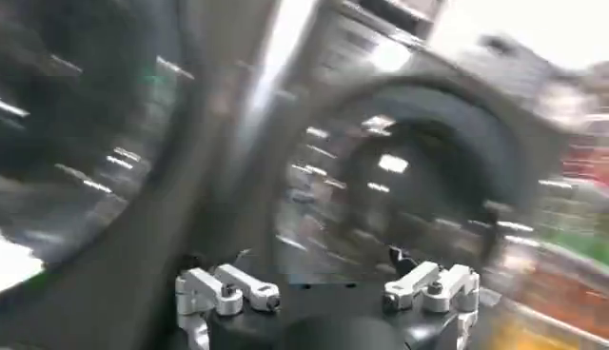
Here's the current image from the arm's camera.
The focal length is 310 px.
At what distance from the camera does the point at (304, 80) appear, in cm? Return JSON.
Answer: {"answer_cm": 64.9}
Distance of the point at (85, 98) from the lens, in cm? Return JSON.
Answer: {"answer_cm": 55.2}
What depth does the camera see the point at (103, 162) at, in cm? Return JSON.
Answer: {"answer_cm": 57.4}
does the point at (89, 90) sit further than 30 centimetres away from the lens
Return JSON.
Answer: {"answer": true}
